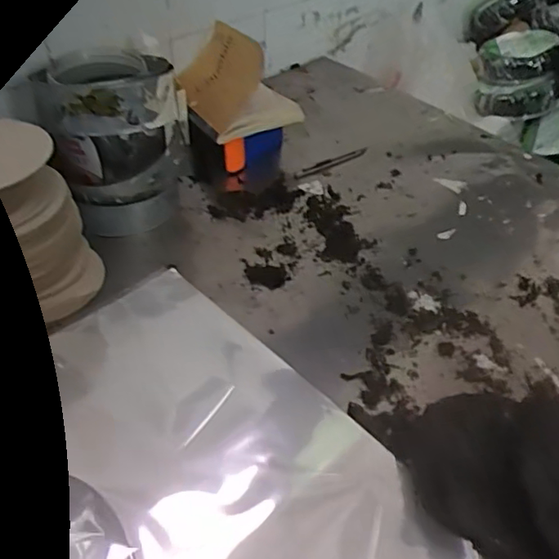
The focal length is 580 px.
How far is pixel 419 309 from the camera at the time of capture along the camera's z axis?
0.69 metres

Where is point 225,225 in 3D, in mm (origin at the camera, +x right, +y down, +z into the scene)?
(-75, -75, 808)

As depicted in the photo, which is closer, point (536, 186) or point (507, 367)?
point (507, 367)

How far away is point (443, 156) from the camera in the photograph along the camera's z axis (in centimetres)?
91.1

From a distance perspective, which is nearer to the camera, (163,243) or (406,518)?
(406,518)

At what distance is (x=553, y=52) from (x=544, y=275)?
0.75 m

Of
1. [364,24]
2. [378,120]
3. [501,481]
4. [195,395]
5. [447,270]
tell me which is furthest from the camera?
[364,24]

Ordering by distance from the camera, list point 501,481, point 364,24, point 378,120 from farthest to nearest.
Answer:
point 364,24 → point 378,120 → point 501,481

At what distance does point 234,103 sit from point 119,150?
0.910 ft

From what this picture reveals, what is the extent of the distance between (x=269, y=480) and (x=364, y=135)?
2.129ft

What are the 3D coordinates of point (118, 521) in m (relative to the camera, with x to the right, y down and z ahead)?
(-0.126, 0.190, 0.457)

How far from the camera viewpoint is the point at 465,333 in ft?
2.16

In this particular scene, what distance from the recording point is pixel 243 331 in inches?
25.39

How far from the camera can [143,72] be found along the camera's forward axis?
28.10 inches

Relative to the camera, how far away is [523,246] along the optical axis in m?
0.77

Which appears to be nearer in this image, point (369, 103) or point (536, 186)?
point (536, 186)

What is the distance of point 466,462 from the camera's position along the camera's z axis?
0.52 meters

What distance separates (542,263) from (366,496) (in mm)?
399

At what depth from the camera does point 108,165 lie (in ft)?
2.44

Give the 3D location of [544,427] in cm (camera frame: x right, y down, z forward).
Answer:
(24.3, 13.6, 53.6)

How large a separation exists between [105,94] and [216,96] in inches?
11.90

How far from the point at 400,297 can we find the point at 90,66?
1.545 feet

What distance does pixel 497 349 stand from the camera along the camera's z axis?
645mm
